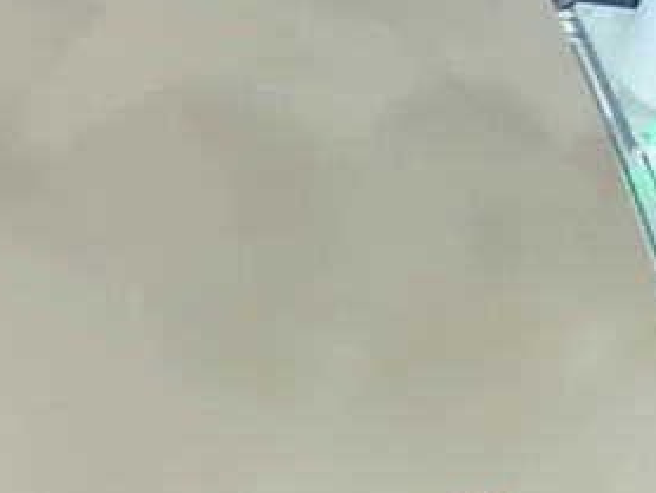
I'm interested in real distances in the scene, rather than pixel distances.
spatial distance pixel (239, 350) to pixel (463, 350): 14 cm.
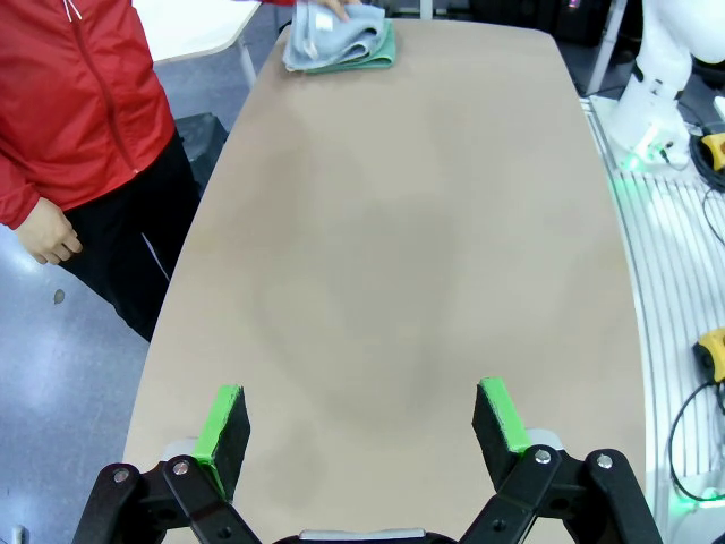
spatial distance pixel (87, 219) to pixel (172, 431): 47 cm.
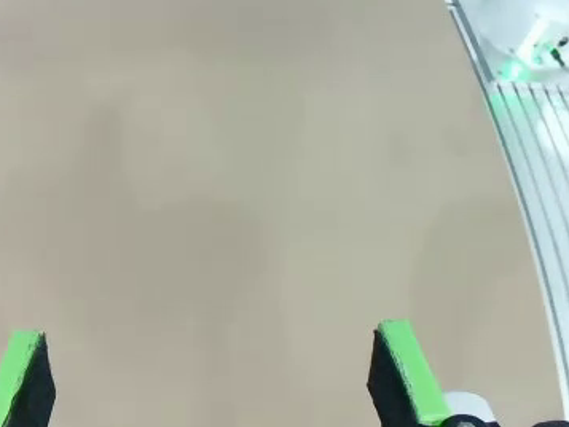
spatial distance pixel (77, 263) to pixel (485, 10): 76 cm.
